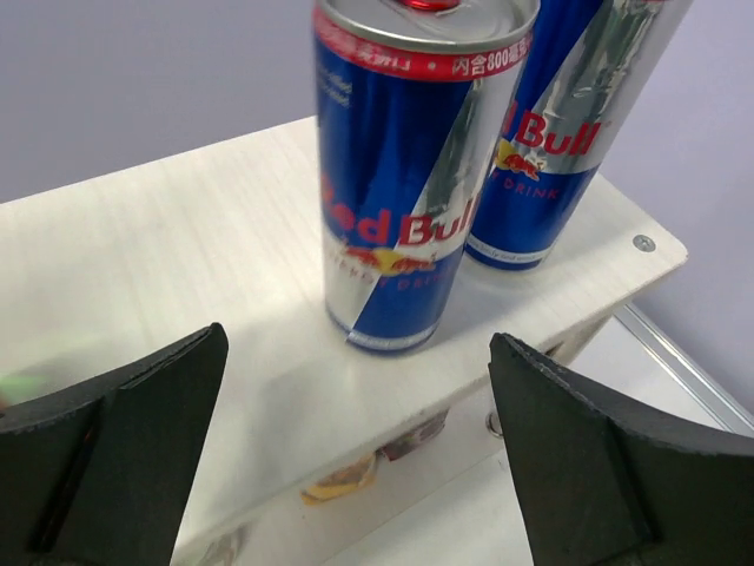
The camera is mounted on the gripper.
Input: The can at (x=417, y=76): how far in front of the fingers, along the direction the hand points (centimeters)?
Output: Around 1.2 centimeters.
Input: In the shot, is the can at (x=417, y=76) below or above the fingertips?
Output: Above.
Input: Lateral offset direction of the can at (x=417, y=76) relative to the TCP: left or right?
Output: Right.
